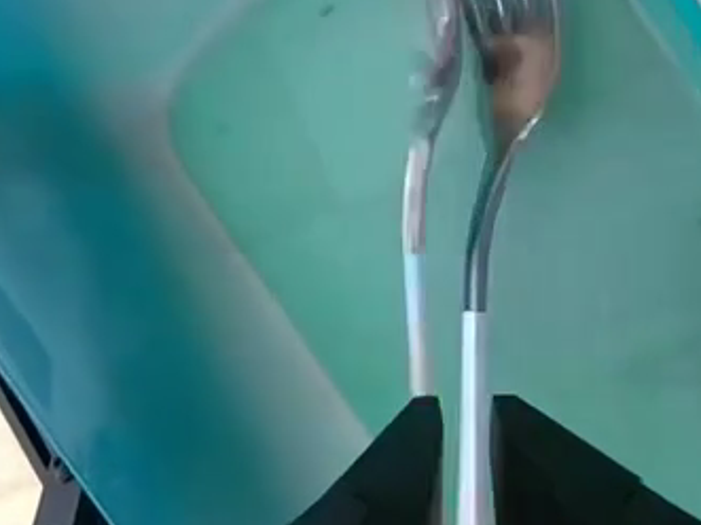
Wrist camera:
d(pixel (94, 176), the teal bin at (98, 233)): 1.5 cm
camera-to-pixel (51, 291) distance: 14.5 cm
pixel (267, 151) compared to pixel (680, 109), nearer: pixel (680, 109)
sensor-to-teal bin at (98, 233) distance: 16.0 cm
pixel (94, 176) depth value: 16.5 cm
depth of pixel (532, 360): 15.4 cm
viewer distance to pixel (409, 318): 16.5 cm
